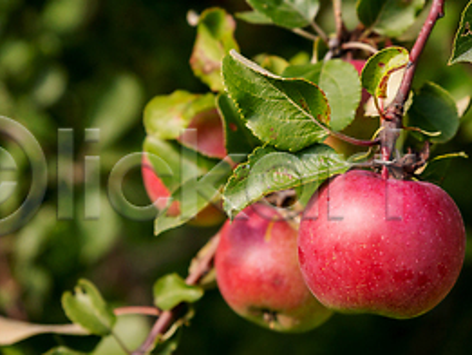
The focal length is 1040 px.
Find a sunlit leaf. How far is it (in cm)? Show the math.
Pixel: (279, 174)
Edges: (225, 191), (342, 156)
Span in pixels = √((342 - 225)² + (191 - 156)²) = 122 px
True span ≈ 5.4 cm
Distance = focal length · true span / span in pixels = 1040 · 5.4 / 122 = 46.0 cm
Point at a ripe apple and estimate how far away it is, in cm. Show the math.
Pixel: (380, 245)
Edges: (299, 239), (463, 250)
Span in pixels = √((463 - 299)² + (250 - 239)²) = 164 px
True span ≈ 7.4 cm
Distance = focal length · true span / span in pixels = 1040 · 7.4 / 164 = 46.9 cm
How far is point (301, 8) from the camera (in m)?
0.55
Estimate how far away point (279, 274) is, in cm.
55.9
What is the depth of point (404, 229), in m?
0.46
